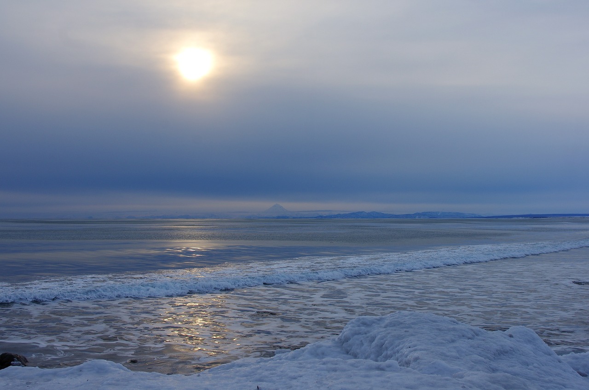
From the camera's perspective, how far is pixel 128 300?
54.4ft

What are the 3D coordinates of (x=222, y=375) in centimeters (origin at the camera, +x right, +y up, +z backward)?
(-132, -334, -792)

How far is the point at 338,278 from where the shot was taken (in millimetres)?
22797

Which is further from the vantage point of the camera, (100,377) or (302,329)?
(302,329)

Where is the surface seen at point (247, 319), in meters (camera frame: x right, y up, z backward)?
(-1.44, -3.86, -13.27)

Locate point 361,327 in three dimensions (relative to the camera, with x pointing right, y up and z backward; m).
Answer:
(1.57, -3.07, -9.99)

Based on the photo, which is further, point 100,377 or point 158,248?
point 158,248

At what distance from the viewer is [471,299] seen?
1684cm

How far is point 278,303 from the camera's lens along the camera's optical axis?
16.1 meters

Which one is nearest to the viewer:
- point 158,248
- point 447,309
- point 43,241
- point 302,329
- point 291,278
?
point 302,329

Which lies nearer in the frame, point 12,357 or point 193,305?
point 12,357

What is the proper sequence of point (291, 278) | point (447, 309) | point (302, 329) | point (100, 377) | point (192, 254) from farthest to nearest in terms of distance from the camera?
1. point (192, 254)
2. point (291, 278)
3. point (447, 309)
4. point (302, 329)
5. point (100, 377)

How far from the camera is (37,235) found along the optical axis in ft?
244

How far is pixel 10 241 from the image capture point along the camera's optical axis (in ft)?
180

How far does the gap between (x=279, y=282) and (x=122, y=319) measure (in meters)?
9.07

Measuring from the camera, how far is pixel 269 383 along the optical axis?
7.39 metres

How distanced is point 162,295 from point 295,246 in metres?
29.6

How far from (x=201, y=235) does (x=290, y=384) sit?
2709 inches

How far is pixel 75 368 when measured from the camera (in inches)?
313

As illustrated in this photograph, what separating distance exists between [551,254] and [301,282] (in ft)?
86.9

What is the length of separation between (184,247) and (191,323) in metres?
33.0

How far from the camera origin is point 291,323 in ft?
42.0

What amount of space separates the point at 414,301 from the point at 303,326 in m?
5.90
